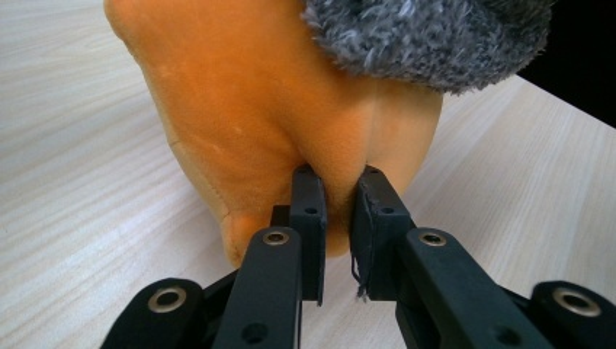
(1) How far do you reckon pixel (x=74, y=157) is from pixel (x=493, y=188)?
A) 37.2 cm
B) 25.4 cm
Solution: B) 25.4 cm
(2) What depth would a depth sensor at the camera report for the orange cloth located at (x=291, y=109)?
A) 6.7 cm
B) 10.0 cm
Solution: B) 10.0 cm
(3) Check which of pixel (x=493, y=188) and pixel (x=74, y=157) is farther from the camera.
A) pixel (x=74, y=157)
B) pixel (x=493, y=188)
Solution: B) pixel (x=493, y=188)
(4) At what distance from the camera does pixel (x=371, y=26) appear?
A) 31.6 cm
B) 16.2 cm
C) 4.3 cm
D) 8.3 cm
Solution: D) 8.3 cm
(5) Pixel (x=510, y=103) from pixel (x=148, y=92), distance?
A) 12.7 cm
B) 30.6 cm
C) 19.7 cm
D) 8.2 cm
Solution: B) 30.6 cm
